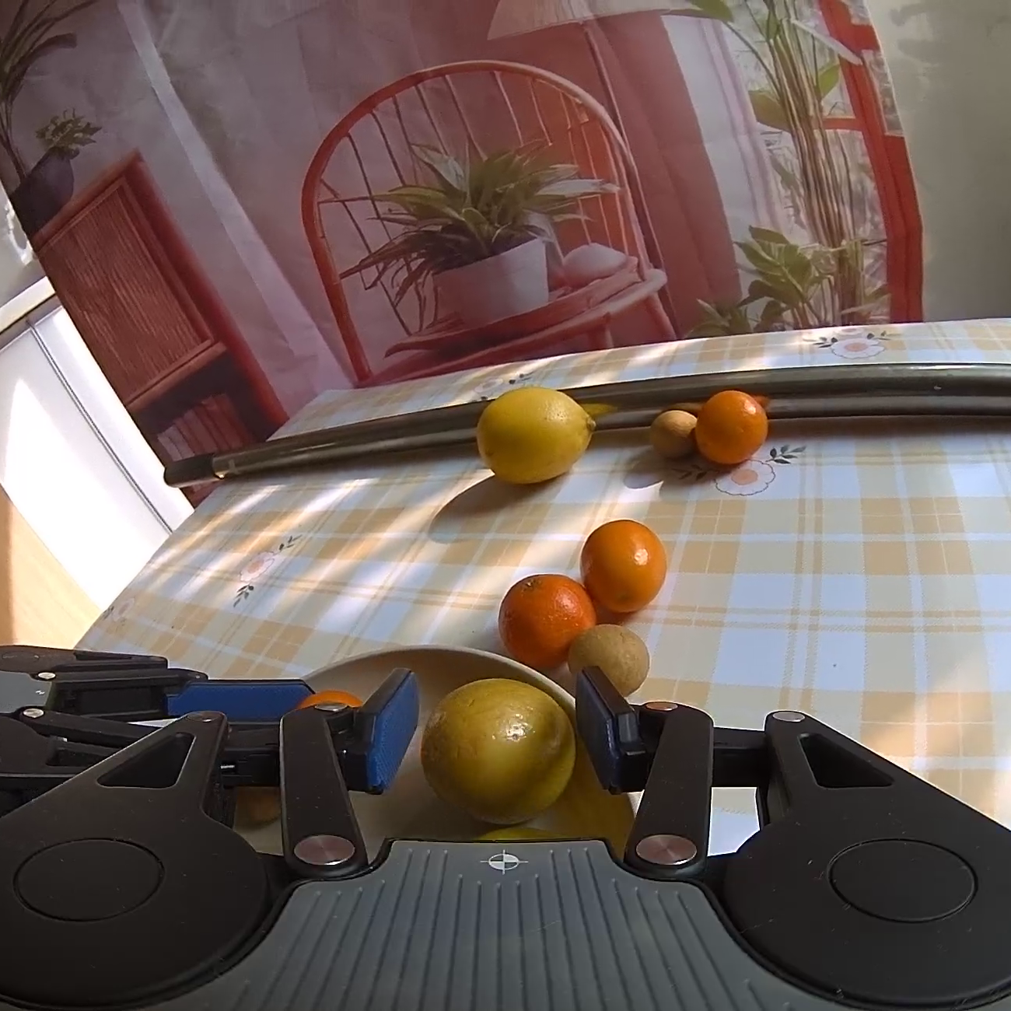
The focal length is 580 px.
Should a rope on the small tan fruit @ (x=672, y=429) be pulled rightwards to centre it in the frame?
Answer:
no
Dragging the small tan fruit @ (x=672, y=429) to the right in the image: away from the centre or toward the centre?
Answer:
away from the centre
Would the mandarin @ (x=543, y=612) have a bigger row number than the yellow fruit @ (x=533, y=433) in an image array where row 0 is the top?
Answer:
yes
Calling sorted(objects, key=lambda o: o.y) on pixel coordinates with y pointing down, which is first, the small tan fruit @ (x=672, y=429) or the mandarin @ (x=543, y=612)?
Answer:
the small tan fruit
